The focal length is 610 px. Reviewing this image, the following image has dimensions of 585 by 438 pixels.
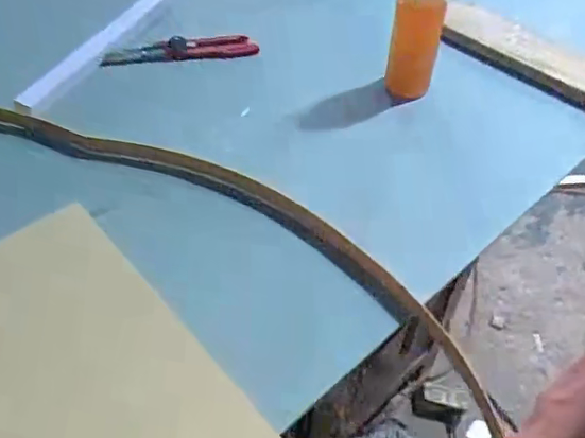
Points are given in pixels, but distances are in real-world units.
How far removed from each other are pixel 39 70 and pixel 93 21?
17.7cm

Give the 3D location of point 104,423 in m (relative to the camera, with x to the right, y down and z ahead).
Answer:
(-0.206, 0.224, 0.673)

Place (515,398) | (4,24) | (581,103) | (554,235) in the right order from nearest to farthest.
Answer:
(581,103)
(4,24)
(515,398)
(554,235)

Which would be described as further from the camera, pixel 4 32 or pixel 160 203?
pixel 4 32

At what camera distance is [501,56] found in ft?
2.64

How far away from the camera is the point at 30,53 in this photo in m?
1.24

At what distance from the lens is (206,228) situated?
638mm

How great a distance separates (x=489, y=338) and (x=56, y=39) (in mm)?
1177

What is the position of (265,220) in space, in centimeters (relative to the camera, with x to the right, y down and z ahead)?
(-2.7, 0.1, 62.1)

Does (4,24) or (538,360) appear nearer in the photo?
(4,24)

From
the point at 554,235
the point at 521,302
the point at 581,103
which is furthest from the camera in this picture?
the point at 554,235

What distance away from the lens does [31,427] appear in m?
0.66

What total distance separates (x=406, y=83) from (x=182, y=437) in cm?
52.5

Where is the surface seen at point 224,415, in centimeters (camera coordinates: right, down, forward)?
(-7.3, 21.2, 66.3)

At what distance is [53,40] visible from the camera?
47.93 inches

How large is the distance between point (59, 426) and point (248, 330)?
0.24 meters

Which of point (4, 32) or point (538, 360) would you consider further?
point (538, 360)

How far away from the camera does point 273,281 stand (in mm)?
622

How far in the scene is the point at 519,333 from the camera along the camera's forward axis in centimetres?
149.6

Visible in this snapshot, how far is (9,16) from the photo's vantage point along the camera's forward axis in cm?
117.5

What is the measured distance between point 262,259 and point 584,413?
1.100 feet

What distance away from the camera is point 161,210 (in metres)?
0.65

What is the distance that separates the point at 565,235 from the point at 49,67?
4.564 feet
